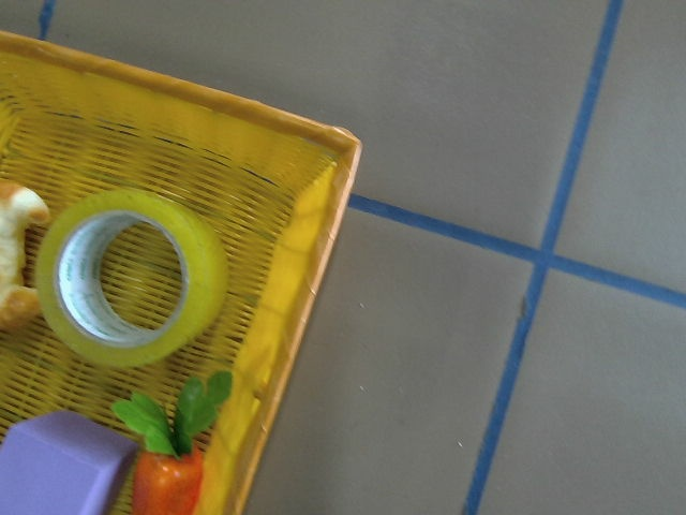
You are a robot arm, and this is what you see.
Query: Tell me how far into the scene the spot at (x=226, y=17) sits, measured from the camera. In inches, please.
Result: Approximately 14.4 inches.
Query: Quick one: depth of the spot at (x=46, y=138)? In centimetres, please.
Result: Approximately 35.8 centimetres.
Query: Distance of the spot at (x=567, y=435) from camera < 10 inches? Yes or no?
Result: No.
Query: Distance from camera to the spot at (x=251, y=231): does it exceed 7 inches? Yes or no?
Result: Yes.
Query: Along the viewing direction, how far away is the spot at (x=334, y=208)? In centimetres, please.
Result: Approximately 29.1 centimetres.
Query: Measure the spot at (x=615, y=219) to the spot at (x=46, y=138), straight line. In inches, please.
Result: Approximately 16.2 inches.
